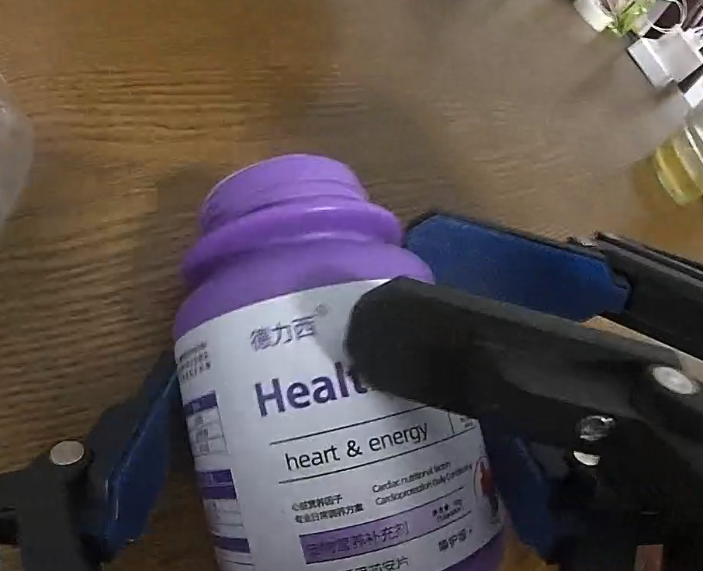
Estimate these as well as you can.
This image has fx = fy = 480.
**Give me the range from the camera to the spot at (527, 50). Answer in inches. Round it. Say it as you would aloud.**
Thirteen inches

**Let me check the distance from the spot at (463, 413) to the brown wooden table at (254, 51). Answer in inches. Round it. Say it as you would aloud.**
Seven inches

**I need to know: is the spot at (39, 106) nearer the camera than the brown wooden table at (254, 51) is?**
Yes

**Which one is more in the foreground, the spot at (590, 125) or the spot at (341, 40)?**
The spot at (341, 40)

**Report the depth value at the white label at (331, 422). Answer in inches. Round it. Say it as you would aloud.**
Three inches

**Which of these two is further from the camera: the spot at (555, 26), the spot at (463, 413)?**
The spot at (555, 26)

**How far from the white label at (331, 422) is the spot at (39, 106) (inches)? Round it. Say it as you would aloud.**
Six inches

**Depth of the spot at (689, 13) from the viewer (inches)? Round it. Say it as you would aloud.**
Twenty-five inches

